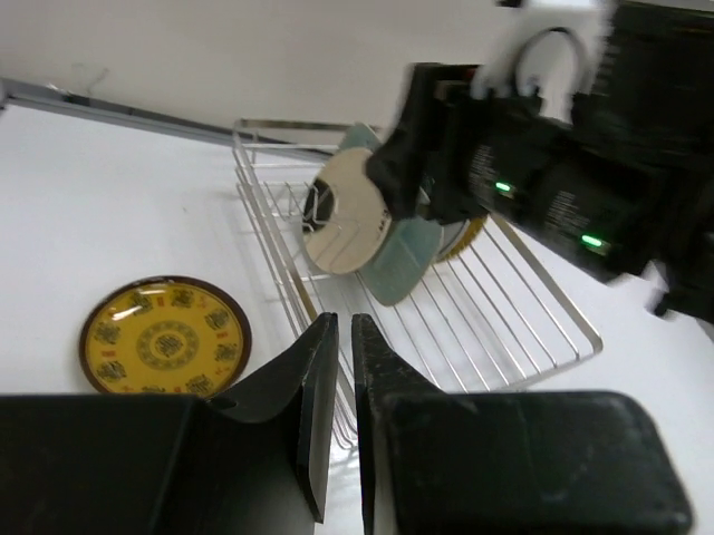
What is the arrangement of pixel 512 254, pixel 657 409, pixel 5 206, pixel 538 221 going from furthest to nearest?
1. pixel 512 254
2. pixel 657 409
3. pixel 5 206
4. pixel 538 221

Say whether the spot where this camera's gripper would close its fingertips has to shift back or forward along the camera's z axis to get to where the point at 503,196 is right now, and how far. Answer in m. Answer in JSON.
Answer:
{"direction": "forward", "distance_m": 0.083}

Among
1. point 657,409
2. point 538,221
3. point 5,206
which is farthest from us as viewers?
point 657,409

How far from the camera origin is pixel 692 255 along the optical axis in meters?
0.181

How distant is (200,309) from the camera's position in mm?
449

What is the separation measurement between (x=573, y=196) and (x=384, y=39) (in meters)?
0.514

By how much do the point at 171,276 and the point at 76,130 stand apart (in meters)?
0.284

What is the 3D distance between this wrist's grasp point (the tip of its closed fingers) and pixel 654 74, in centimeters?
14.7

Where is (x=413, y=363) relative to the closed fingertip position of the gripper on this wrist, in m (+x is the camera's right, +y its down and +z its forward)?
(0.067, 0.088, 0.356)

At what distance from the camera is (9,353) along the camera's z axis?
1.198ft

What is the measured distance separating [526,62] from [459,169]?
0.066 meters

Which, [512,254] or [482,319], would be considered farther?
[512,254]

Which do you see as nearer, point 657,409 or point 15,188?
point 15,188

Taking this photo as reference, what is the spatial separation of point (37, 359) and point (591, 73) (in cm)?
44.8

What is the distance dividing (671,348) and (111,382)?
78.4 cm

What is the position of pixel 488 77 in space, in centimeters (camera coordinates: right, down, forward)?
(6.9, -10.5, 23.2)

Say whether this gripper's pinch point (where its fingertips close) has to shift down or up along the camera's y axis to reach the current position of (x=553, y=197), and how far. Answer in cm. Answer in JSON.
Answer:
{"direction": "up", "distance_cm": 5.3}

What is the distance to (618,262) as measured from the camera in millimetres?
198

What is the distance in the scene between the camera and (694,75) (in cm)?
15.4

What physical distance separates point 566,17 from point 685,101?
94mm

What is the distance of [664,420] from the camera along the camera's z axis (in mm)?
580

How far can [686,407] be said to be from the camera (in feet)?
2.008

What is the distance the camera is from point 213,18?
56.0 cm

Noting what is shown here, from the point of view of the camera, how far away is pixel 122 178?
0.538m

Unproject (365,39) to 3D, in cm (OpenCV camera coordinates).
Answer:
(0.7, -33.1, 61.1)

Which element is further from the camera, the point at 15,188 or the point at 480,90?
the point at 15,188

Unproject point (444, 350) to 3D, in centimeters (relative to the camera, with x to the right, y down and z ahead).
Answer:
(10.3, 9.4, 53.3)
